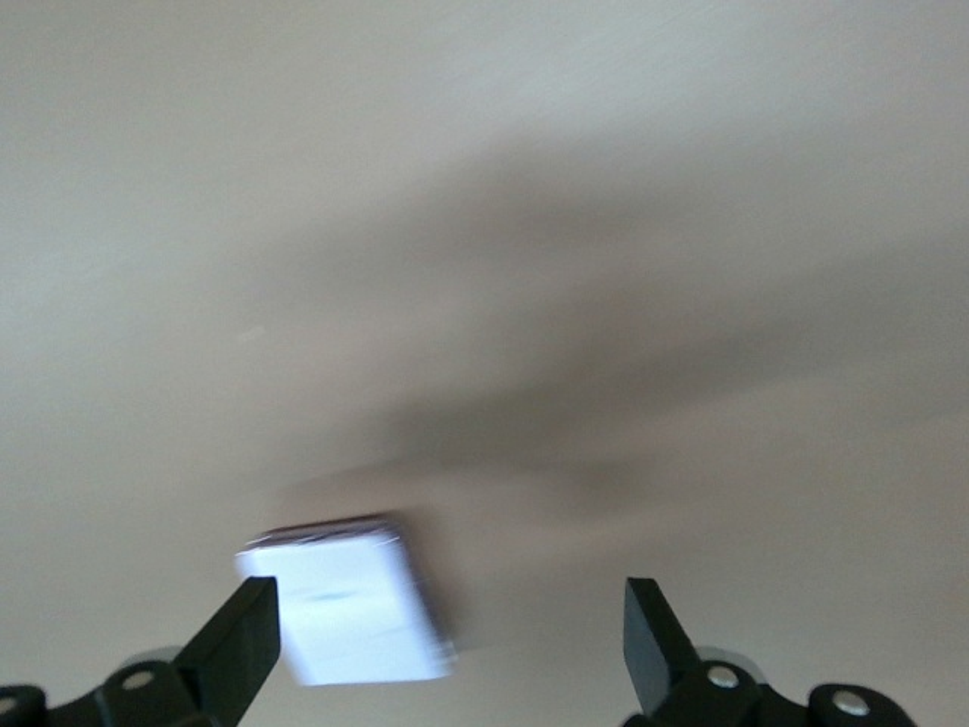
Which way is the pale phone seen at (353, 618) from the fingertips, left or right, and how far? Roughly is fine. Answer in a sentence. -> Centering the tool tip on the pale phone seen at (353, 618) calls for a sideways translation of 5 cm left.
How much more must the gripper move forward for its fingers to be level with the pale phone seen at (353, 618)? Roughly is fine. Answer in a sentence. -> Depth-wise, along the approach, the pale phone seen at (353, 618) lies in front of the fingers by 10 cm.
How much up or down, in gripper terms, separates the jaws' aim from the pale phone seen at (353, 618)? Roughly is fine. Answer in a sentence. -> Seen from the wrist camera, the pale phone seen at (353, 618) sits off the gripper axis vertically, at 6 cm down.
